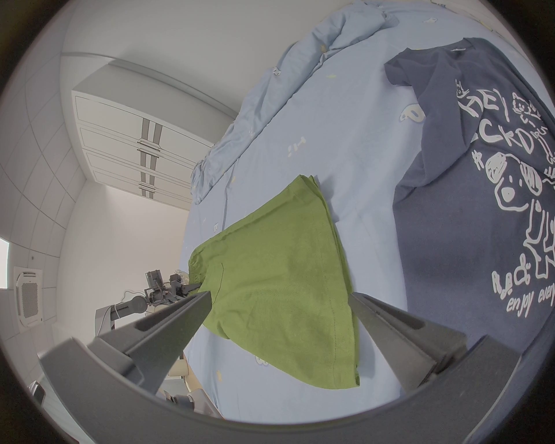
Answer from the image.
> How far away from the viewer does the spot at (216, 217) sit (mm)? Return JSON.
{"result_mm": 559}
> Which of the spot at (385, 341) and the spot at (265, 293) is at the greater distance from the camera? Return JSON.
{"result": "spot at (265, 293)"}
> How much further from the camera does the spot at (238, 280) appear to be than the spot at (329, 173) (mm)? Return JSON.
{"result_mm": 77}
> Is the spot at (220, 91) or is the spot at (190, 242) the farther one from the camera? Return JSON.
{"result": "spot at (220, 91)"}
> Please estimate how far the spot at (190, 242) lies from the spot at (216, 217). Report lengths in mm. Return JSON.
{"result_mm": 463}
> In the actual world, the spot at (220, 91) is how far from the spot at (265, 293) (mm)? Return JSON.
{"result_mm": 1676}
